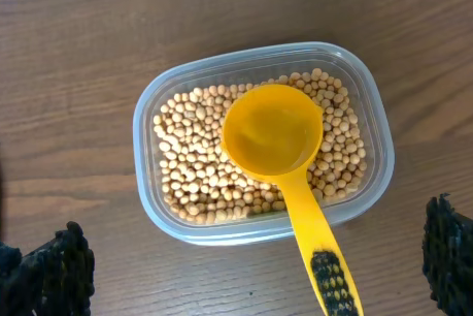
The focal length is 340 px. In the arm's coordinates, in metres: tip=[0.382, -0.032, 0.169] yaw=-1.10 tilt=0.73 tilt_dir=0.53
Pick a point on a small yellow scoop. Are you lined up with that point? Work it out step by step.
Small yellow scoop: pixel (272, 134)
Where the gripper would land if lowered vertically: (254, 240)
Error right in the image ≈ 0.012 m
Error up in the image ≈ 0.070 m
Image right, in the arm's axes = (cos(yaw), sin(yaw)) = (cos(-1.10), sin(-1.10)) = (0.454, -0.891)
Image up, in the arm's axes = (-sin(yaw), cos(yaw)) = (0.891, 0.454)
Move = error right * image right + error up * image up = 0.012 * (0.454, -0.891) + 0.070 * (0.891, 0.454) = (0.068, 0.021) m
Target = tip + move = (0.382, -0.032) + (0.068, 0.021) = (0.450, -0.011) m
Distance to move = sqrt(0.068^2 + 0.021^2) = 0.071 m
Lined up (within 0.02 m)? 0.071 >= 0.02, so no
